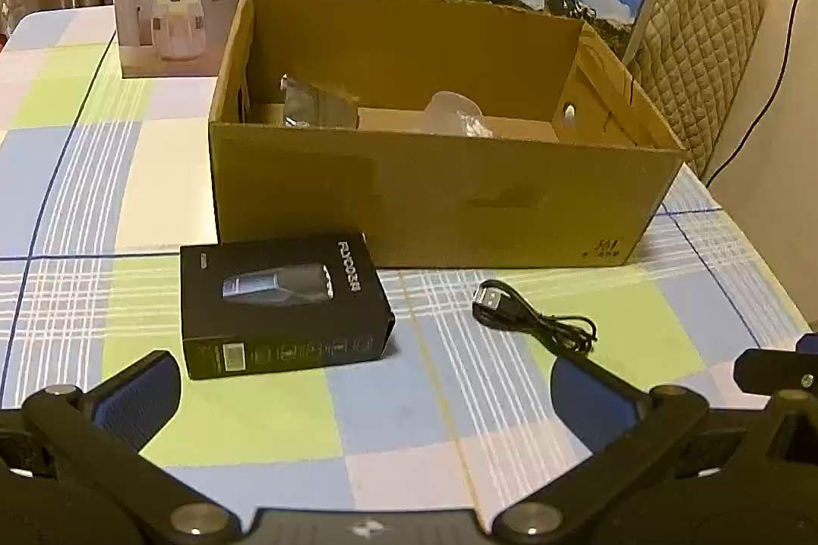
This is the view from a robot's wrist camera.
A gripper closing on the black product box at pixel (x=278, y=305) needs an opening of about 8.3 centimeters.
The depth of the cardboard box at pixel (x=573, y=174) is 36.4 centimeters.
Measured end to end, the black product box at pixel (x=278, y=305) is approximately 12.3 centimeters.
